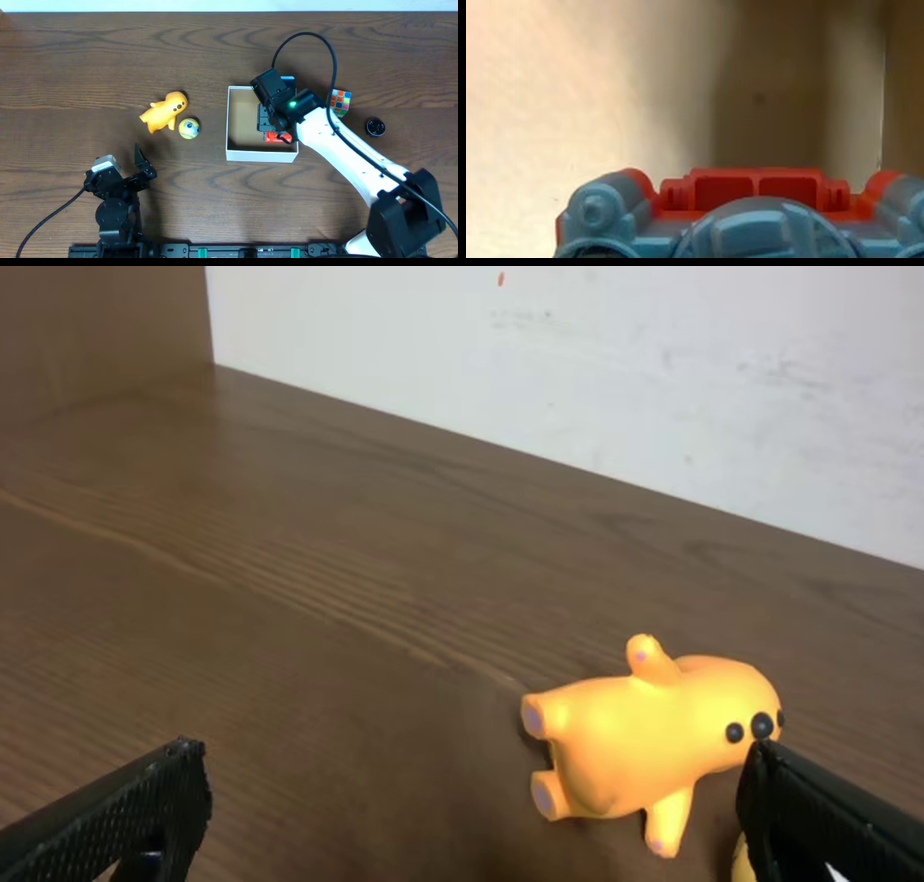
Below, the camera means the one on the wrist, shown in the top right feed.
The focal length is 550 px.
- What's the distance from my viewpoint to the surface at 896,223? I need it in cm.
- Approx. 7.2 cm
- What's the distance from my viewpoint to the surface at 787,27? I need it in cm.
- Approx. 20.0 cm
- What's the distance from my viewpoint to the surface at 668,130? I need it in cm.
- Approx. 20.2 cm
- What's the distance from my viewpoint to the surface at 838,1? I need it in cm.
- Approx. 19.8 cm
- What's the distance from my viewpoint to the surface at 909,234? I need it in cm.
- Approx. 7.0 cm
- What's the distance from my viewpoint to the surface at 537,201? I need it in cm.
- Approx. 20.5 cm
